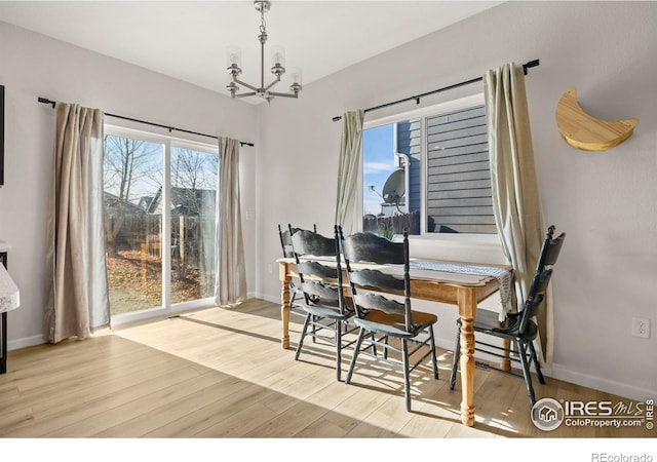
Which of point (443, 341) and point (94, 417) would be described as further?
point (443, 341)

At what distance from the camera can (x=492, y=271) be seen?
2.13 m

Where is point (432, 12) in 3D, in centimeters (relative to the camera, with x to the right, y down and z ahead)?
(83, -174, 262)

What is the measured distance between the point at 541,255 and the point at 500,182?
0.77 meters

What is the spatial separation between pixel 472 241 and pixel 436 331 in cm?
86

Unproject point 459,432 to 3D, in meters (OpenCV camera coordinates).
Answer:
(0.68, 1.05, 1.70)

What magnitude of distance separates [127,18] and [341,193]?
2337 mm

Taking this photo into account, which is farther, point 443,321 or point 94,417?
point 443,321

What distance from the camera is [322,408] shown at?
6.25 ft

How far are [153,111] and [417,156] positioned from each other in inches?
113

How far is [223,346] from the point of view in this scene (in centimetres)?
284

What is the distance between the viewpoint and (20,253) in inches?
111

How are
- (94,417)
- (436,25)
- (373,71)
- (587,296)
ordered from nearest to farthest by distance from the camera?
1. (94,417)
2. (587,296)
3. (436,25)
4. (373,71)

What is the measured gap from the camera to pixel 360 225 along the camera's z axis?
3.44 metres

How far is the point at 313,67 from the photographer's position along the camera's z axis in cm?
352

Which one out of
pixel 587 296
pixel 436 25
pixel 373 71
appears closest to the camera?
pixel 587 296

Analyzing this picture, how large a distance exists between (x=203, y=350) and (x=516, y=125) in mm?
2967

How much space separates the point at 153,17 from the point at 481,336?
371 centimetres

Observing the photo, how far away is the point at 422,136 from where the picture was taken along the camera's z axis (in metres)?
3.00

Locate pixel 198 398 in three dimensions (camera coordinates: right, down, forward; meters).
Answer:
(-0.80, 1.03, 2.01)

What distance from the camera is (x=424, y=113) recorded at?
2.95 meters

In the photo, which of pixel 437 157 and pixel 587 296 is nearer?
pixel 587 296

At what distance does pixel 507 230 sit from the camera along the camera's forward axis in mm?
2299
